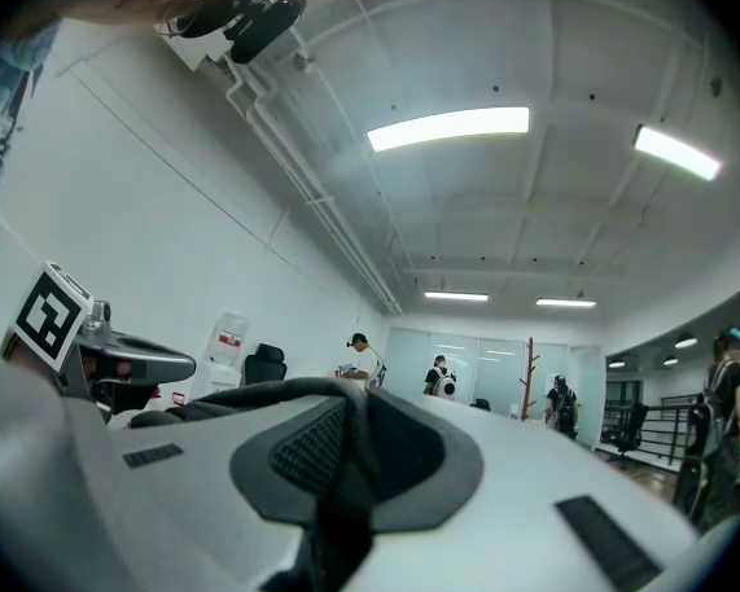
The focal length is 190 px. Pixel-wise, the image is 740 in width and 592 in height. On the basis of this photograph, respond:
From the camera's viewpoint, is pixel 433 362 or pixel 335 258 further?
pixel 433 362

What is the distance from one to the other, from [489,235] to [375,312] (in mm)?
2880

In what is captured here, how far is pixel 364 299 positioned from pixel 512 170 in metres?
3.362

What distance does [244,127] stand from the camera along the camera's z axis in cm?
143.3

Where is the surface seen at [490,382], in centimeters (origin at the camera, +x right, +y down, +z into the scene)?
(251.4, 180.3, 352.0)

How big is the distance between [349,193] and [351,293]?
1749 millimetres

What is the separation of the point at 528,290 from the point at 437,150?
12.464 feet

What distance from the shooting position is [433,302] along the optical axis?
478.4 centimetres

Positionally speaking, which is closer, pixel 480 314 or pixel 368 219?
pixel 368 219

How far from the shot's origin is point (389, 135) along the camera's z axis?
1.195m

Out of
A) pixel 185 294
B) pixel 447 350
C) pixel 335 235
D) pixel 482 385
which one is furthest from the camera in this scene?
pixel 447 350

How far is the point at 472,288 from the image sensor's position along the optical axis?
4.422 meters

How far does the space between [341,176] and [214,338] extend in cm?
258.3

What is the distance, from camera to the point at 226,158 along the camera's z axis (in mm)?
1360

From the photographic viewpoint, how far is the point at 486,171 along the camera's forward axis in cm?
202.3

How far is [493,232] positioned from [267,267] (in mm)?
3449

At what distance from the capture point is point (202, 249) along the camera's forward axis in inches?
52.11

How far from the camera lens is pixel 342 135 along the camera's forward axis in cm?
193.4

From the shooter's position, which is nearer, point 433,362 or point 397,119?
point 397,119

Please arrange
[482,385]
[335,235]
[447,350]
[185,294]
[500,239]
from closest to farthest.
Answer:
[185,294]
[335,235]
[500,239]
[482,385]
[447,350]

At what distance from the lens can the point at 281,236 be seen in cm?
209.5

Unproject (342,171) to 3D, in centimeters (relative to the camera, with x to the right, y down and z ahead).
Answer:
(-37.4, -176.8, 246.2)

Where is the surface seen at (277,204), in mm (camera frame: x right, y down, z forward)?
(-1061, -1071, 1994)
